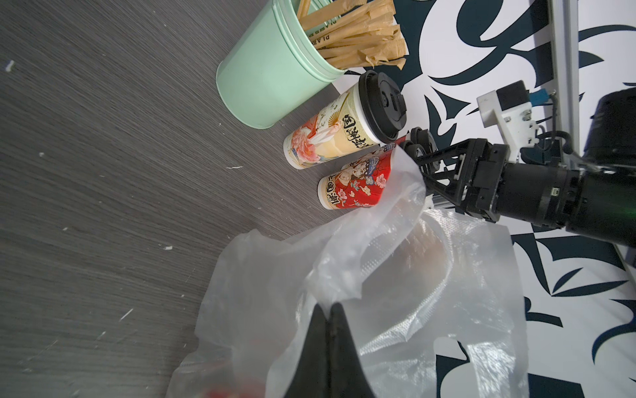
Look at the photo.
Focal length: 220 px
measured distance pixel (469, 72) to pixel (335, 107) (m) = 0.408
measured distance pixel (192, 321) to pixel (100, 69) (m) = 0.242
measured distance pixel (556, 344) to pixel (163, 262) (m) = 0.831
